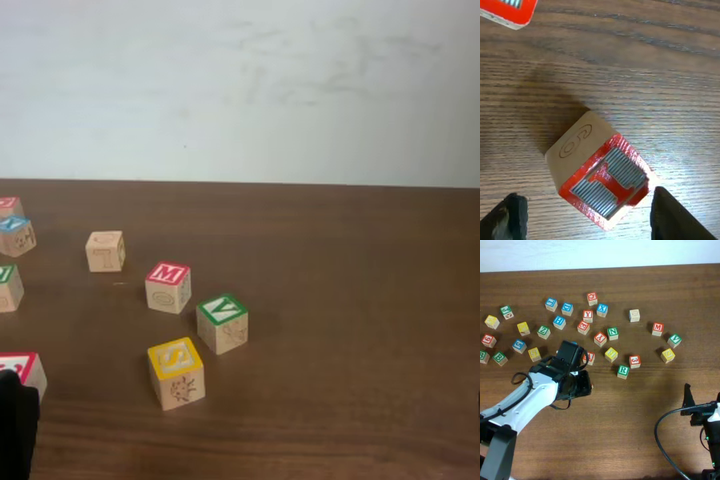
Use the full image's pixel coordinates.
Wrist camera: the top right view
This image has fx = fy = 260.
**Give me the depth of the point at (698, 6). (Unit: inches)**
4.8

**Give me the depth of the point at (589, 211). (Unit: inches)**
3.7

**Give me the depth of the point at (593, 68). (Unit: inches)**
4.4

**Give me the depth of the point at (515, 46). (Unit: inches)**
3.8

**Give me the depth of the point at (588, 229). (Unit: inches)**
5.4

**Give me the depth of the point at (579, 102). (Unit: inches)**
4.5

